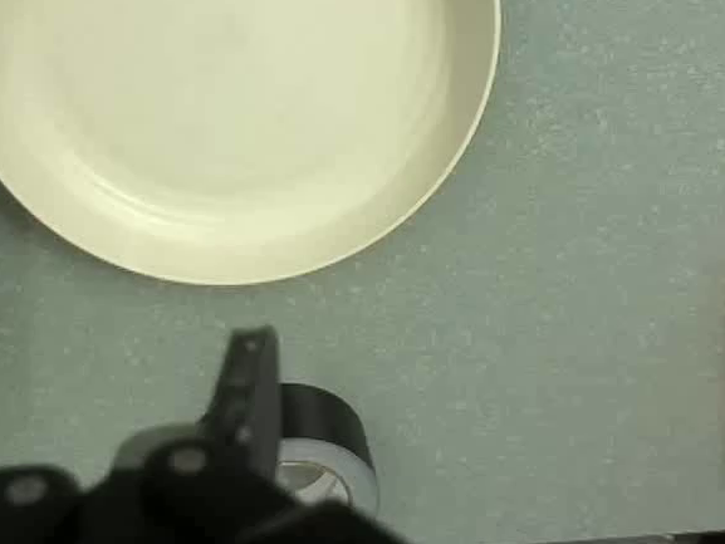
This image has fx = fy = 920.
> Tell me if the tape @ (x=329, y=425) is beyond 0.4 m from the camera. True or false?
true
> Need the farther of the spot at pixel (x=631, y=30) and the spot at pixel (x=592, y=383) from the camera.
spot at pixel (x=592, y=383)
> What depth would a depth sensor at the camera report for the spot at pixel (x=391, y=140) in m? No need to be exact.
0.48
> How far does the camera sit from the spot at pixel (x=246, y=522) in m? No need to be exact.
0.10
